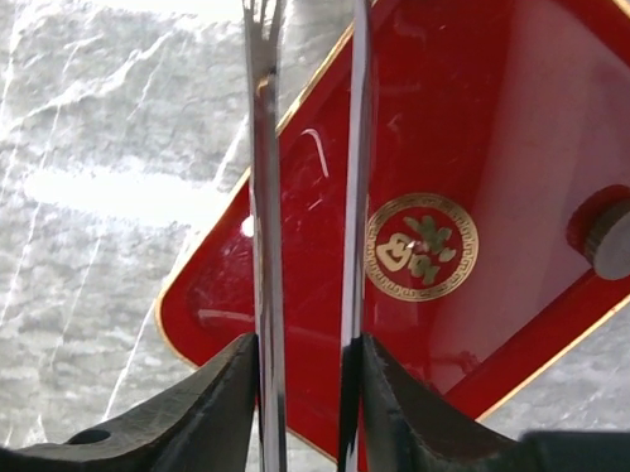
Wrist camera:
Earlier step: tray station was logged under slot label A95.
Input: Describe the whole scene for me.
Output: A glossy red tray with gold trim and a round gold emblem sits at an angle on a grey marbled surface. Two long shiny metal prongs, one with a fork-like tip, extend over it from the black gripper at the bottom. A small round dark object sits on the tray at the right edge of the view.
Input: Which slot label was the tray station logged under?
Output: It was logged under slot label A95.
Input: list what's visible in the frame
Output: Red tray, metal tongs or fork-like utensil, gripper fingers, small round object, marbled grey surface
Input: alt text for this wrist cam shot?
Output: Metal prongs over a gold-trimmed red tray
Input: How much do the fingers need to go left or right to get in line with the red tray at (543, 124) in centimetres? Round it. Spell it out.
Output: right ten centimetres
